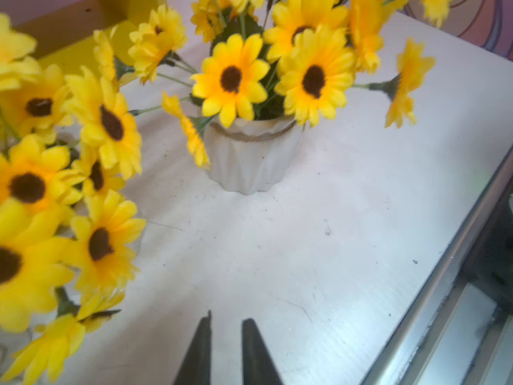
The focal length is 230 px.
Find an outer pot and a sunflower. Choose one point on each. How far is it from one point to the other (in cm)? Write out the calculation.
Outer pot: pixel (251, 151), depth ≈ 17.7 cm
Sunflower: pixel (228, 87), depth ≈ 11.7 cm
Difference across the image ≈ 2.6 cm
Depth difference = 17.7 − 11.7 = 6.0 cm
Distance = √(difference across the image² + depth difference²) = √(2.6² + 6.0²) = 6.5 cm
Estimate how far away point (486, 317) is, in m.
0.175
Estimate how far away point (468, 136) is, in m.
0.256
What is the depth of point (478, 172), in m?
0.235
